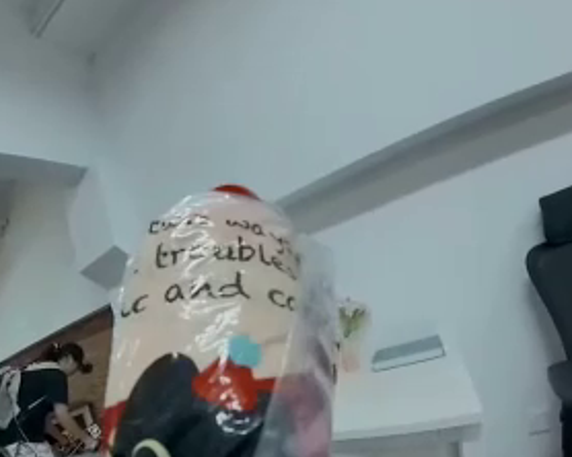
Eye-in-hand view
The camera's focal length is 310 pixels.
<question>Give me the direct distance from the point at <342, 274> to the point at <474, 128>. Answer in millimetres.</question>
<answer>751 millimetres</answer>
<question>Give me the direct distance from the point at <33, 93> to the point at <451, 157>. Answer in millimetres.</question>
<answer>2064 millimetres</answer>
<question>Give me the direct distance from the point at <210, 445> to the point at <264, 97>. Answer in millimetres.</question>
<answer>1402 millimetres</answer>
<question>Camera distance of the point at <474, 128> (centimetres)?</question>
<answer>113.9 centimetres</answer>
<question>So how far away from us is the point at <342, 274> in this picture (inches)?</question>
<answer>50.9 inches</answer>
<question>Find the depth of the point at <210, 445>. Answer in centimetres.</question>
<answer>6.2 centimetres</answer>
